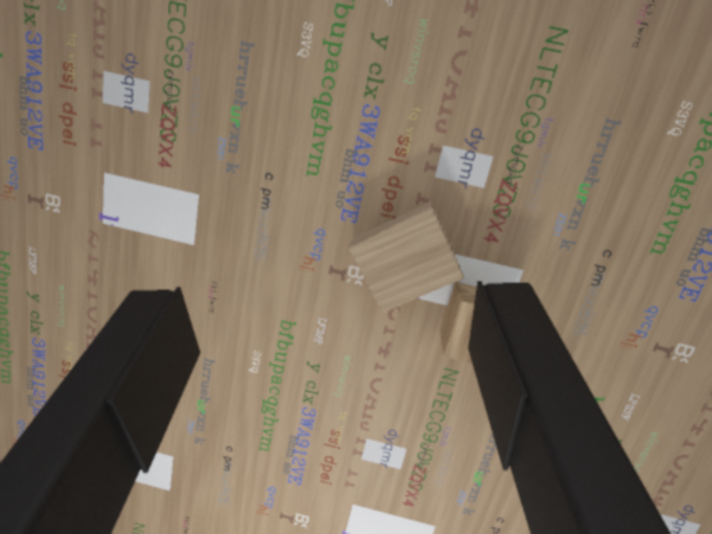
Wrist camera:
The spot at (42, 149): more than 260 mm from the lens or not? Answer: yes
If I'm looking through this camera, how far away is the block at (406, 257)? Answer: 329 mm
How far does the spot at (483, 422) sit from the block at (406, 257)? Answer: 178 mm
Where along the depth axis is the spot at (160, 56), counting from the camera? Answer: 338 mm
What distance separates the spot at (505, 136) from the camera? Answer: 325 mm
Distance, the spot at (160, 56) to the spot at (636, 110)? Answer: 355 mm
What distance is the spot at (353, 353) from the camera at? Answer: 391 mm
